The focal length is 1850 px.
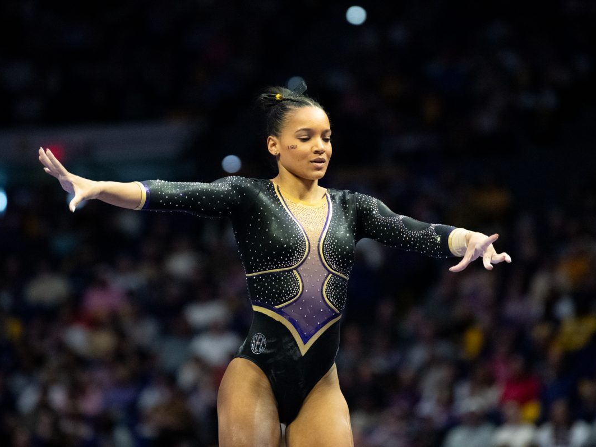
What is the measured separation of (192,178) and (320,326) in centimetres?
1802

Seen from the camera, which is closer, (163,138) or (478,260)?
(478,260)

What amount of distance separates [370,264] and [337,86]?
546 centimetres

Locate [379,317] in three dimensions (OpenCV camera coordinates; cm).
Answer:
(94, 108, 2120)

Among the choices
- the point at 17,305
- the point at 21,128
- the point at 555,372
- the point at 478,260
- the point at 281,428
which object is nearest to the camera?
the point at 281,428

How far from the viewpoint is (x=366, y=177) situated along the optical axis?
24167 millimetres

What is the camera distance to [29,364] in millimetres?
22472

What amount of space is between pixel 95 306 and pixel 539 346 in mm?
6923

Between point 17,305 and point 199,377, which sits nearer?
point 199,377

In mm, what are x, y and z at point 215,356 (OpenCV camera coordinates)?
(-942, 1515, 20959)

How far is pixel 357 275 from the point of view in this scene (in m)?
22.2

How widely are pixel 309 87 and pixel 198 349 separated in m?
6.13

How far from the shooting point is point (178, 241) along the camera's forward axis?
80.6 ft

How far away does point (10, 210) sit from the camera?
27853mm

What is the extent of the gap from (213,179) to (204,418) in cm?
709

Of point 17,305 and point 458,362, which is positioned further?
point 17,305

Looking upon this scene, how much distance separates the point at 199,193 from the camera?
8487 mm

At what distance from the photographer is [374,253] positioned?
73.4 feet

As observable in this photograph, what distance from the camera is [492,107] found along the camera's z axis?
24.0 metres

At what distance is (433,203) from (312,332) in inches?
536

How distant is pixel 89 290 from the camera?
23.7 metres

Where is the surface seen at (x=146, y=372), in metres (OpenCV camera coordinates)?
(-1.74, 1.71, 21.26)

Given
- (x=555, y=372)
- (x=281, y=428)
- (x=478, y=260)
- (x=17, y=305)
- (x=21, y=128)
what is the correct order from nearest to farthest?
1. (x=281, y=428)
2. (x=555, y=372)
3. (x=478, y=260)
4. (x=17, y=305)
5. (x=21, y=128)
